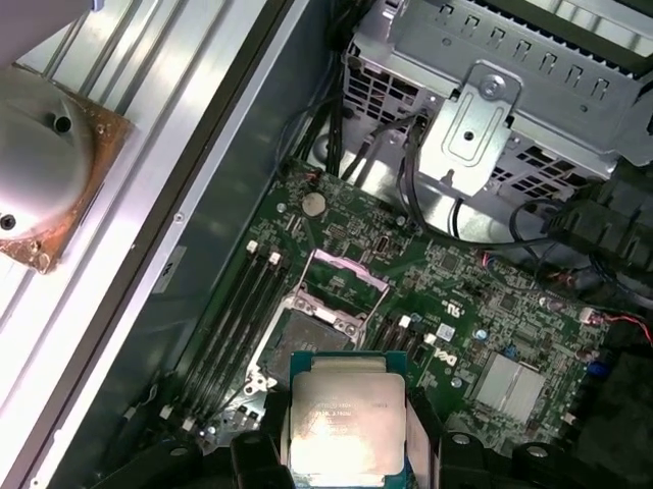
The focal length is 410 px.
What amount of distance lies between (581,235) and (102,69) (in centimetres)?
42.5

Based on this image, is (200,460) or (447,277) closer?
(200,460)

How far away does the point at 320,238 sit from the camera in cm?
34.0

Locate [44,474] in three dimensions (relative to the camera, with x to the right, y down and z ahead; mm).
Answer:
(-128, 104, 184)

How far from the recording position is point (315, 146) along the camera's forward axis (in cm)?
36.4

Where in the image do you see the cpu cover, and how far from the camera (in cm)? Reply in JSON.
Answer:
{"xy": [342, 282], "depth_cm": 33.7}

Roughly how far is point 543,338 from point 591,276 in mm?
64

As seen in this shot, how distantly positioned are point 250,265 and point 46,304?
0.639 feet

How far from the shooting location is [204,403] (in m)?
0.328

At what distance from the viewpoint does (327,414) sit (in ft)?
0.492

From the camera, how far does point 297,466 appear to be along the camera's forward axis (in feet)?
0.489

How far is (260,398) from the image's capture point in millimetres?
330

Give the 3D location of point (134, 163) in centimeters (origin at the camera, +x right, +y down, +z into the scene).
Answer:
(-17.4, -7.8, 36.9)

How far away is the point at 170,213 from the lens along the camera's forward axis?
0.628ft

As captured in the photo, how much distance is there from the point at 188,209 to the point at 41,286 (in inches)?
10.32

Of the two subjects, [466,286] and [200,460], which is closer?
[200,460]

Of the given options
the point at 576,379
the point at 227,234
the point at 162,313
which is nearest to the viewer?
the point at 162,313

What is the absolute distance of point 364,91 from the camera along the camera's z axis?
313 millimetres
